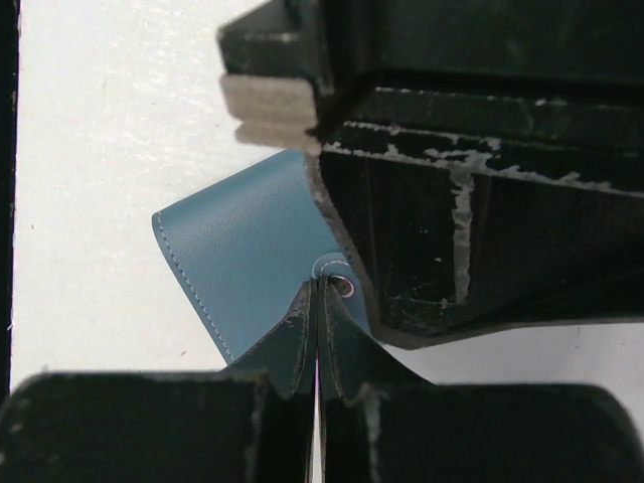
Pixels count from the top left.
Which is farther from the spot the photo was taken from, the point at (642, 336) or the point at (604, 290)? point at (642, 336)
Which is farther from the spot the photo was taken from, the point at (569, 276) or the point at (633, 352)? point at (633, 352)
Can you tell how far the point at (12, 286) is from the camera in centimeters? 16.9
